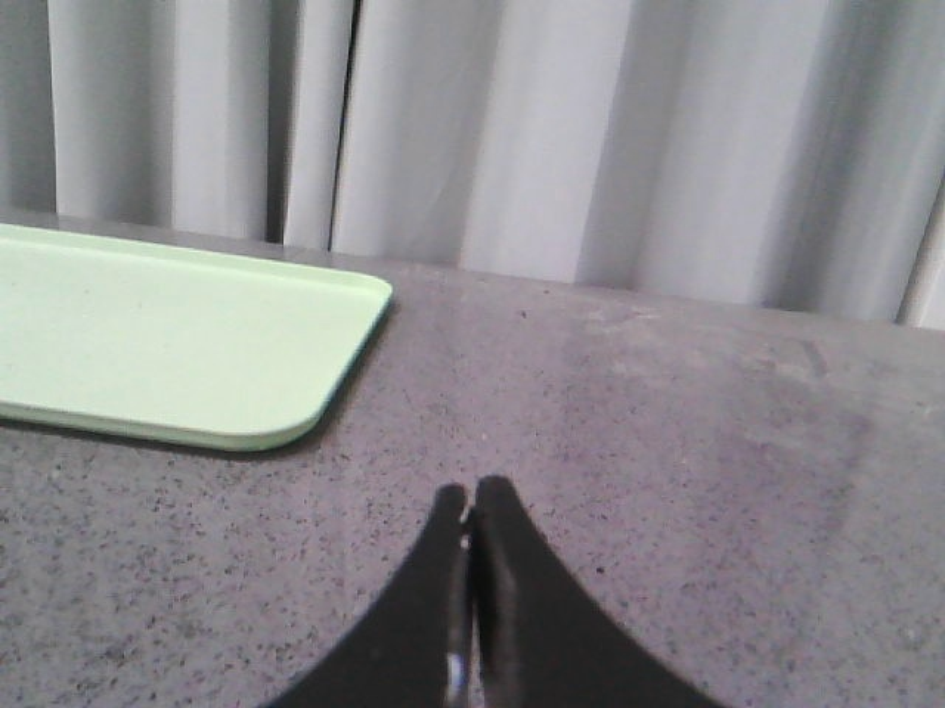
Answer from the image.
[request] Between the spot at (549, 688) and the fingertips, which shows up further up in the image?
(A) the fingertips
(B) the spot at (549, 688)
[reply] A
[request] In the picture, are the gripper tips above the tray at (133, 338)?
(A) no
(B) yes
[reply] A
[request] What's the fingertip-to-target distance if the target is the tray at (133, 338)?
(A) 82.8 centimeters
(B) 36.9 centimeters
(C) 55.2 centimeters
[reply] B
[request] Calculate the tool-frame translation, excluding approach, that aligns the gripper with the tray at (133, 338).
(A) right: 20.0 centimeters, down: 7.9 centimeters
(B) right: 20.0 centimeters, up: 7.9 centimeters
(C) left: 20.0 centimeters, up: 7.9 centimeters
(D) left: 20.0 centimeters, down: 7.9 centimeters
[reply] D
